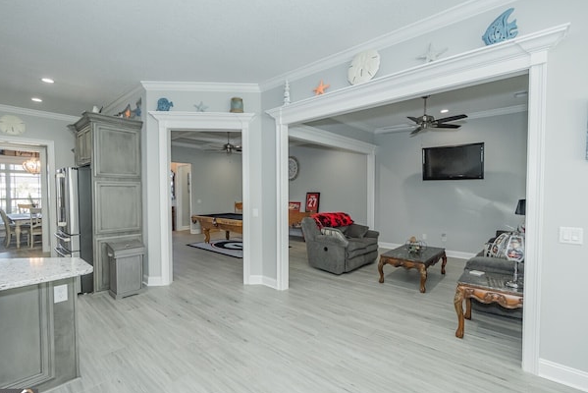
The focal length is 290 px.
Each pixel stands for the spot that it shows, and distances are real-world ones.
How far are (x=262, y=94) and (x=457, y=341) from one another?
148 inches

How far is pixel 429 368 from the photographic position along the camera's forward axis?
225cm

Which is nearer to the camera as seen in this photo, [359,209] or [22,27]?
[22,27]

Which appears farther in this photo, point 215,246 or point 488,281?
point 215,246

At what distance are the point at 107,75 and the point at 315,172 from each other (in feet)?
18.6

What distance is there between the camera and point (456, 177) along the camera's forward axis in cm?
575

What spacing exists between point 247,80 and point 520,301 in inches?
152

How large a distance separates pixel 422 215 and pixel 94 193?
240 inches

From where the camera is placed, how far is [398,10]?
2434mm

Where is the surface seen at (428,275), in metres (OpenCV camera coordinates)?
(2.19, 1.29, 4.70)

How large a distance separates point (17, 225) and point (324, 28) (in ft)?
27.3

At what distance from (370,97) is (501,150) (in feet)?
12.9

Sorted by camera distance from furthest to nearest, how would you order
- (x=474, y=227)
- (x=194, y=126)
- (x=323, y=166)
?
(x=323, y=166)
(x=474, y=227)
(x=194, y=126)

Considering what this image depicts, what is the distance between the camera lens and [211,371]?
2188 mm

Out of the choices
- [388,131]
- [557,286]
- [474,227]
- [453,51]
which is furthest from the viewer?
[388,131]

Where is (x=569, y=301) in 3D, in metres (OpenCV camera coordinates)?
(1.93, 0.73, 2.03)

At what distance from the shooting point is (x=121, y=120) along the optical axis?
3.95m

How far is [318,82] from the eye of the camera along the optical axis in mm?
3464

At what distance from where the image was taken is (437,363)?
2.33m

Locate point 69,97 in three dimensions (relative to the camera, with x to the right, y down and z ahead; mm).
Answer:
(-3607, -1580, 4555)

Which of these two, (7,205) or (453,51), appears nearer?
(453,51)

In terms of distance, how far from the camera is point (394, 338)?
8.90ft

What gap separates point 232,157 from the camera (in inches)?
403
